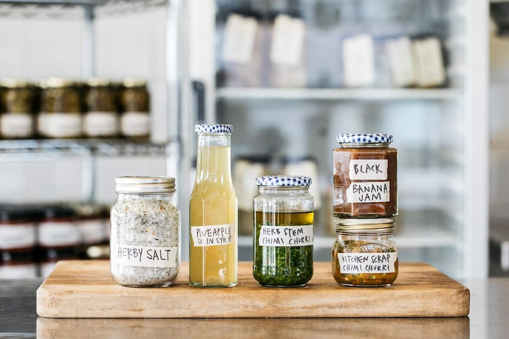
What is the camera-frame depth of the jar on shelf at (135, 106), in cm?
219.3
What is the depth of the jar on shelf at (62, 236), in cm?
206.5
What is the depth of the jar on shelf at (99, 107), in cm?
215.8
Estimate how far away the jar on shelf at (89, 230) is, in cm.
212.3
